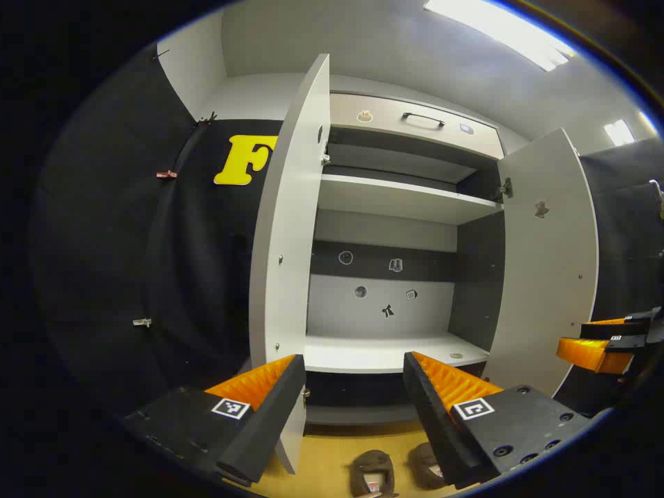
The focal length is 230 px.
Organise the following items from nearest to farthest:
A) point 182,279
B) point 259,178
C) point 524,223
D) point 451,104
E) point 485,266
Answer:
point 524,223
point 485,266
point 182,279
point 259,178
point 451,104

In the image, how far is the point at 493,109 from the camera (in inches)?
49.87

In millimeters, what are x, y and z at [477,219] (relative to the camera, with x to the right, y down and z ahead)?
(443, -106, 568)

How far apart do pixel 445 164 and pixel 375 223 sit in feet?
1.04

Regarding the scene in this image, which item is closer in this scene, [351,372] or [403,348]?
[351,372]

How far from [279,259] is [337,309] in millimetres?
519

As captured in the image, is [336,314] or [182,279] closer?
[336,314]

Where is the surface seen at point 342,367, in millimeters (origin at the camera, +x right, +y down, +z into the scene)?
(15, 280, 401)

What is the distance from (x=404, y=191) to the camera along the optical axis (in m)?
0.47

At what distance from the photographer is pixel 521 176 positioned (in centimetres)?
36.3

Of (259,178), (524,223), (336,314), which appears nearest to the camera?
(524,223)

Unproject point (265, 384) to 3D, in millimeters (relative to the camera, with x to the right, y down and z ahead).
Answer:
(-41, 88, 101)

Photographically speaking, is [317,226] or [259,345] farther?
[317,226]

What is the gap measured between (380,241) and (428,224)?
0.599 ft

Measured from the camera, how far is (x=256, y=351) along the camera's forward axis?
159mm

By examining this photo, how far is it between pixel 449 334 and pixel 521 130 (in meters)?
2.50

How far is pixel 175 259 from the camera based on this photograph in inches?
31.65

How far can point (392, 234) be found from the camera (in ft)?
2.28

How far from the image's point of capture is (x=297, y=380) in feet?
0.42

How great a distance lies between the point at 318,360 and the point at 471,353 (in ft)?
1.29

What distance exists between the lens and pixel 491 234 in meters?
0.50

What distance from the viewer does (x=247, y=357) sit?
0.87 meters

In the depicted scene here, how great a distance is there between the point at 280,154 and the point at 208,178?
935 mm
